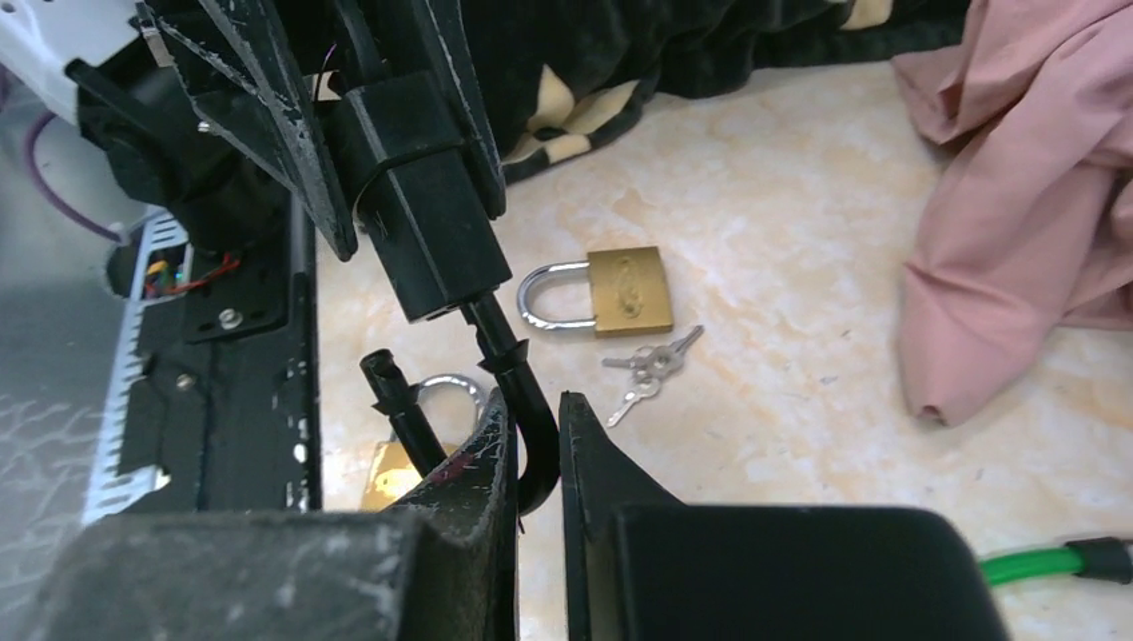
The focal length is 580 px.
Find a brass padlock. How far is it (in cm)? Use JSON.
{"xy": [627, 270], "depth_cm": 39.1}
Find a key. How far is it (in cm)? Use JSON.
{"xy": [647, 386], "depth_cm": 35.7}
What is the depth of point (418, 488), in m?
0.087
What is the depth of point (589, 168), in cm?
47.2
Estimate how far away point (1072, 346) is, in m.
0.355
